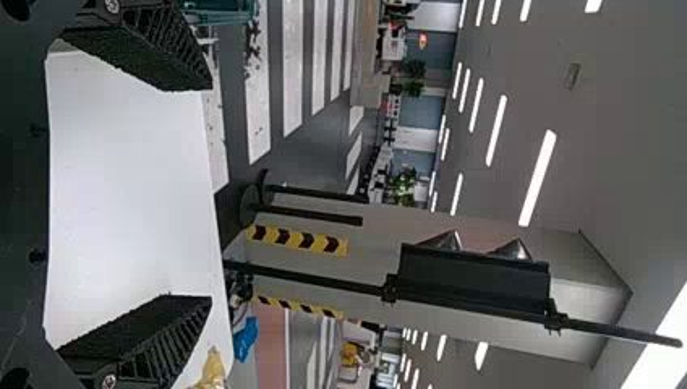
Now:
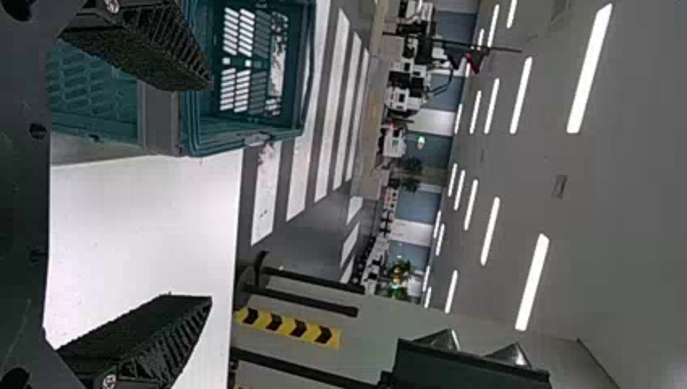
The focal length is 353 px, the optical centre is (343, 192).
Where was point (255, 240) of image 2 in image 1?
[253, 159]
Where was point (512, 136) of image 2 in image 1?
[523, 24]
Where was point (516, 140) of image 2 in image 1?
[526, 28]
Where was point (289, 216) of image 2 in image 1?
[286, 131]
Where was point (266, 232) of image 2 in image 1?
[264, 149]
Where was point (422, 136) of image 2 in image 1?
[423, 35]
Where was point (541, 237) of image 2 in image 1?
[549, 133]
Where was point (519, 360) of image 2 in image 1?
[520, 254]
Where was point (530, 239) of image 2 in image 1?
[537, 136]
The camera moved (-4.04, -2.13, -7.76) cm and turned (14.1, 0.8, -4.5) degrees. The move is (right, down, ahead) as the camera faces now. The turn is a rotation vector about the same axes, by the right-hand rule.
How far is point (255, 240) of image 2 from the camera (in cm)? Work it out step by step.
Same point in image 1: (253, 159)
Lens distortion: small
With the camera's turn undone = (253, 159) rotated by (-14.1, -0.8, 4.5) degrees = (247, 239)
Shift in x = 247 - 255 = -8 px, too small to triangulate
Depth ≈ 274.3 cm
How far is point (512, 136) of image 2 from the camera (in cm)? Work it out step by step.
Same point in image 1: (523, 24)
Lens distortion: small
With the camera's turn undone = (523, 24) rotated by (-14.1, -0.8, 4.5) degrees = (512, 135)
Shift in y = 135 - 136 = -1 px, too small to triangulate
Depth ≈ 601.0 cm
